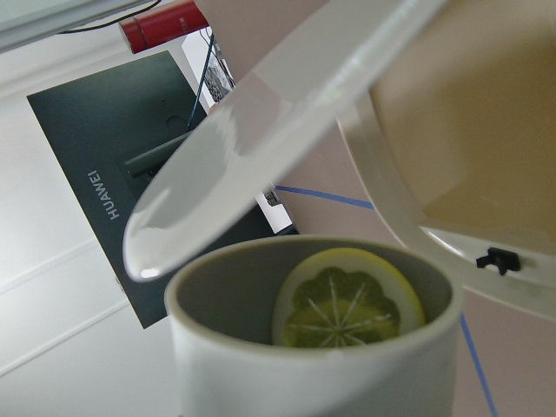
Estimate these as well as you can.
From where this photo was taken, how far away is pixel (433, 204)? Use cm.
19
From where this photo was taken, how far away is pixel (49, 215)? Use cm.
234
From where this photo was taken, how far away is pixel (522, 300)? Use cm.
14
From where this photo was taken, how far away is pixel (339, 369)? Use cm.
8
